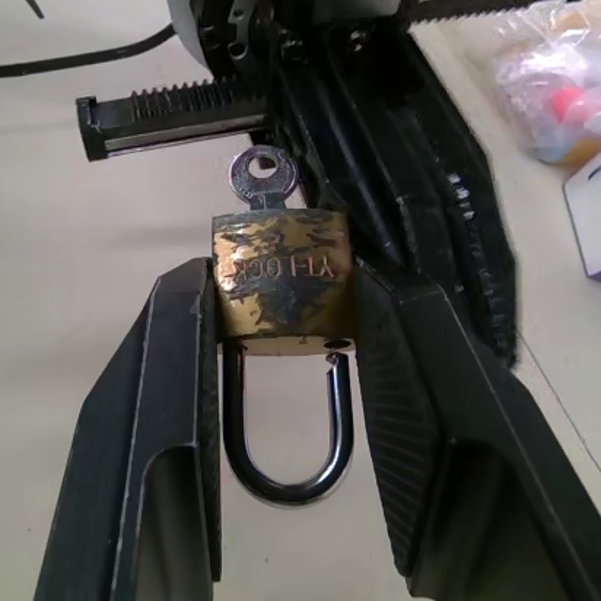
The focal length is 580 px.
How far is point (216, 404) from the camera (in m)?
0.073
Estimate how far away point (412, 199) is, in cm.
9.9
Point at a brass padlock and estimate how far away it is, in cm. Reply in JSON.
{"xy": [280, 282], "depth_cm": 9.2}
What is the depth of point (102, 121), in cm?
12.7
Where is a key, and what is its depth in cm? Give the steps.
Position in the image: (258, 175)
Opposite edges: (229, 177), (298, 177)
Apparent span = 298 - 229 = 69 px
Real span ≈ 1.3 cm
Distance = focal length × real span / apparent span = 580 × 1.3 / 69 = 10.9 cm
